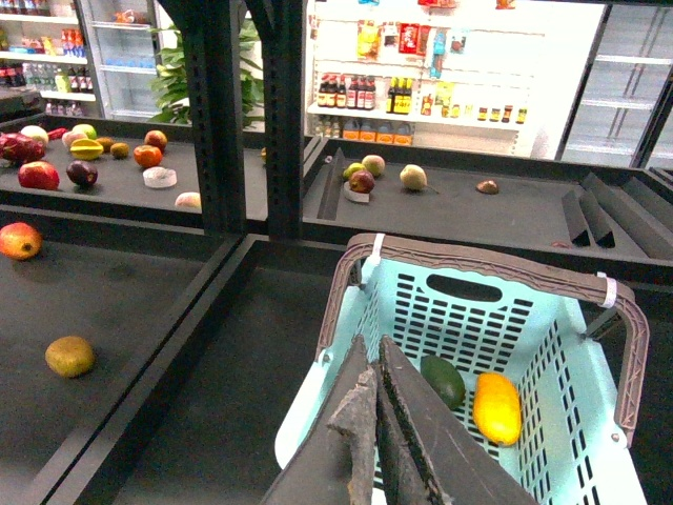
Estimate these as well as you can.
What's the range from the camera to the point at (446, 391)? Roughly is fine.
Maybe 0.58 meters.
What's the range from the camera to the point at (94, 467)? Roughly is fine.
Maybe 0.46 meters.
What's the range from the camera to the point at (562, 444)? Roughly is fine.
Maybe 0.44 meters.
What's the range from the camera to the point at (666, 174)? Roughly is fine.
Maybe 1.42 meters.
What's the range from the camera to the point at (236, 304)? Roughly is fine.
Maybe 0.82 meters.
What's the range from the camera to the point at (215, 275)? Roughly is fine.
Maybe 0.82 meters.
